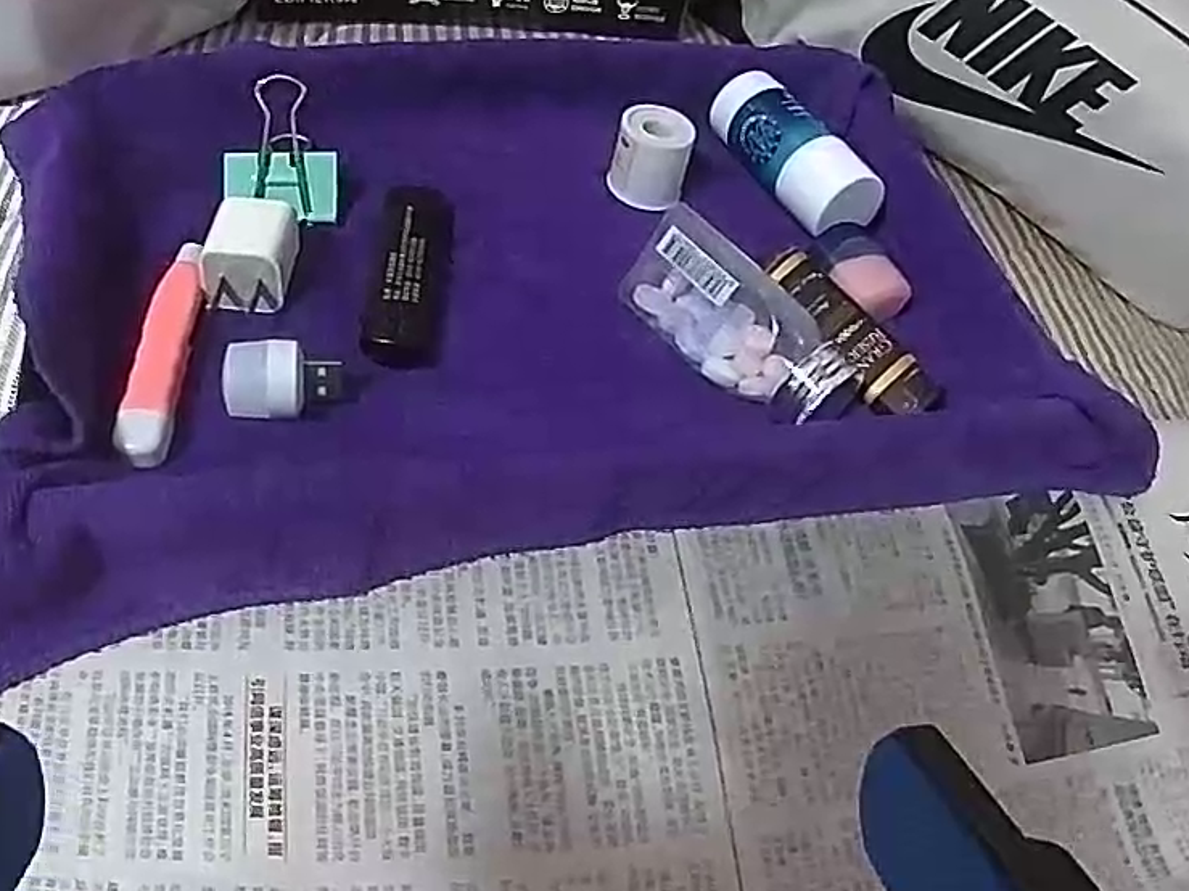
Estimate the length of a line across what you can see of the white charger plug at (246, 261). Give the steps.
Actual size ≈ 3.8 cm
Endpoints: (239, 309), (257, 198)
Size in the image = √((257 − 239)² + (309 − 198)²) = 112 px
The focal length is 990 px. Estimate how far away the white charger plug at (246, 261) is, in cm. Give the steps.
Depth = focal length × actual size / size in the image = 990 × 3.8 / 112 = 33.6 cm
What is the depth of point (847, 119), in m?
0.386
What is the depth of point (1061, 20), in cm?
33.3
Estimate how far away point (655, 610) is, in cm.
27.3
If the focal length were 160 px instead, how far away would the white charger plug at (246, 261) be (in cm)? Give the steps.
Depth = focal length × actual size / size in the image = 160 × 3.8 / 112 = 5.4 cm
